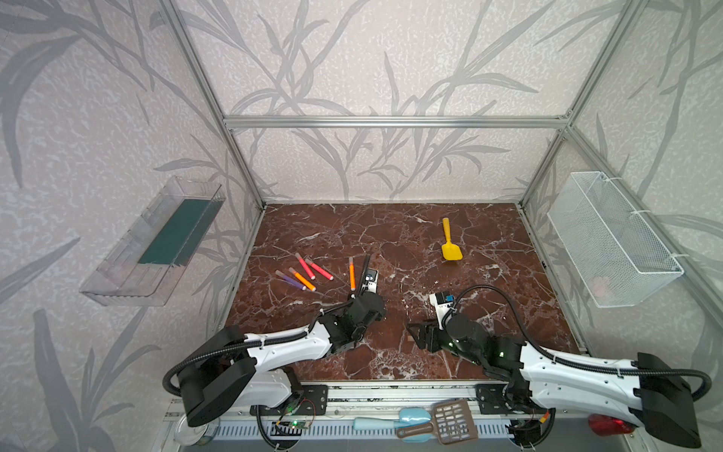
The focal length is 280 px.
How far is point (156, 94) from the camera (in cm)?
71.1
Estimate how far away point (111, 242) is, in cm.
59.4
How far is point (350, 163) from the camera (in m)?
1.128
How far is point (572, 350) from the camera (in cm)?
84.6
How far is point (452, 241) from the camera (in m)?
1.102
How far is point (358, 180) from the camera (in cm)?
119.6
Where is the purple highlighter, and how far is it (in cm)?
(279, 274), 100.1 cm
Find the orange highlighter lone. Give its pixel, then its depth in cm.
(312, 287), 96.5 cm
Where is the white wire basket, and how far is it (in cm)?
(614, 269), 78.1 cm
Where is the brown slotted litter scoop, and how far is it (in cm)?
(453, 422), 72.4 cm
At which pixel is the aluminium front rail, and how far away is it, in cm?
(347, 396), 77.1 cm
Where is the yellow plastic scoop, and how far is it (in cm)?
(451, 251), 106.0 cm
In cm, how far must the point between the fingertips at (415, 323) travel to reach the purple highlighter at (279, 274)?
52.1
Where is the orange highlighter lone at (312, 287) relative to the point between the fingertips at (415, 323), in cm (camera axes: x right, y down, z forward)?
-33.7, -6.4, 17.7
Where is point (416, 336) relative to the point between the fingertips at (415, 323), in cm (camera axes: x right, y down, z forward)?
-0.5, 1.3, -5.8
